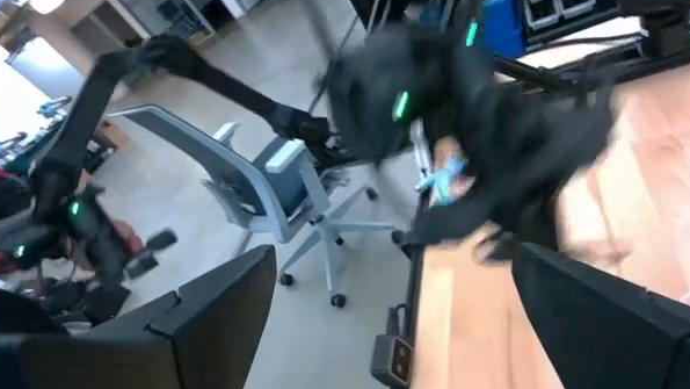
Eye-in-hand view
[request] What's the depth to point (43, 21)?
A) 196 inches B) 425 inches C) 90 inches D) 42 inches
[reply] A
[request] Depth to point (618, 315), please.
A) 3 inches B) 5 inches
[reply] A
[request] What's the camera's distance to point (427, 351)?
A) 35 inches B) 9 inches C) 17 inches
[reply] C
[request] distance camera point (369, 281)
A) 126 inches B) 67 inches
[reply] B
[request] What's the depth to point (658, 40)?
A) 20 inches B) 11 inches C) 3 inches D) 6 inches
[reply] A
